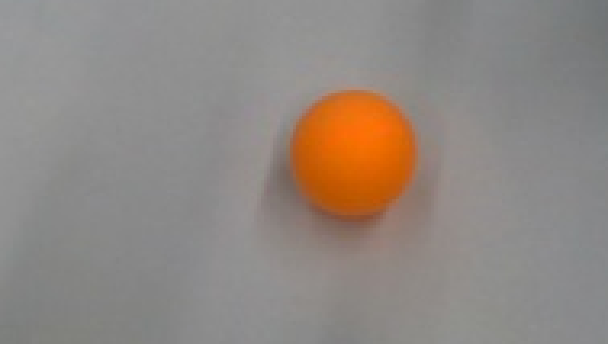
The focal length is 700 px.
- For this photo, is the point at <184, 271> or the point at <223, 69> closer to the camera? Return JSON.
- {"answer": "point at <184, 271>"}
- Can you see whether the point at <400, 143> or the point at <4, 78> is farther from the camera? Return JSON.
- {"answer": "point at <4, 78>"}
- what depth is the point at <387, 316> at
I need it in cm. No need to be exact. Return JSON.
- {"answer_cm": 22}
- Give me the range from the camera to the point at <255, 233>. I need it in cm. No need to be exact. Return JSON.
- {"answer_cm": 24}
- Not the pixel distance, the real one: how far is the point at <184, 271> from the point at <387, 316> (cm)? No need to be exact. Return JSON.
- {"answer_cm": 7}
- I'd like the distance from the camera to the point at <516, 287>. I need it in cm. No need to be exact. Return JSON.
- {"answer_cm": 22}
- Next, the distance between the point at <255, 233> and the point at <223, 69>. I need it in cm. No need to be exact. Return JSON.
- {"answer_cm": 7}
